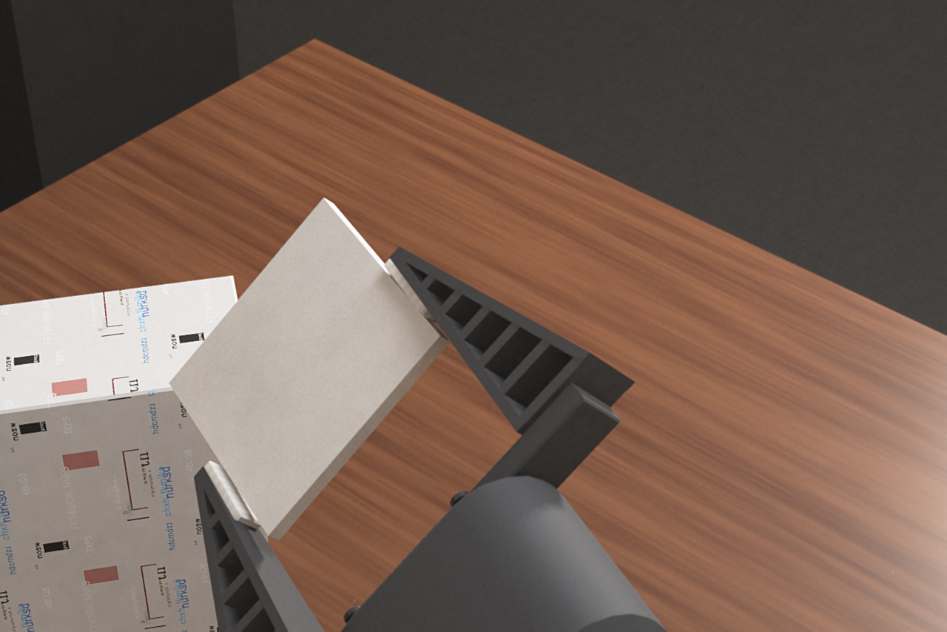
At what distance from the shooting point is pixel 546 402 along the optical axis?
1.326 feet

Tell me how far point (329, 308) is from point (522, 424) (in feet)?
0.260

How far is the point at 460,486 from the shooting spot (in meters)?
0.855

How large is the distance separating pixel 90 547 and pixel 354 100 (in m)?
0.524

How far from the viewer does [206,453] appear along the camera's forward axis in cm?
60.7

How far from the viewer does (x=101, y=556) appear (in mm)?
625

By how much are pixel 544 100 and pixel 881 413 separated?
69.99 inches

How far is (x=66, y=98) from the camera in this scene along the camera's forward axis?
2.101m

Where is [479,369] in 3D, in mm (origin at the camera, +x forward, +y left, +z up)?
(420, -1, -12)

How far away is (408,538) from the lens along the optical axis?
830mm

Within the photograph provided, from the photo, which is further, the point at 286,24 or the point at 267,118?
the point at 286,24

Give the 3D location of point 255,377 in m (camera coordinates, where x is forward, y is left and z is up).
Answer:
(0.472, 0.053, -0.015)

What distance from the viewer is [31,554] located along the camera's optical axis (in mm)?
618

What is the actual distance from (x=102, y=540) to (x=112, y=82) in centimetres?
158.5

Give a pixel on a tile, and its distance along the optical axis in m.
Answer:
[305,367], 0.462 m

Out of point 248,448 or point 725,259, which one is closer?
point 248,448

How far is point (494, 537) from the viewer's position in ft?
1.273

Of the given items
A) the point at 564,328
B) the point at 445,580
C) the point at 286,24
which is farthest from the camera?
the point at 286,24
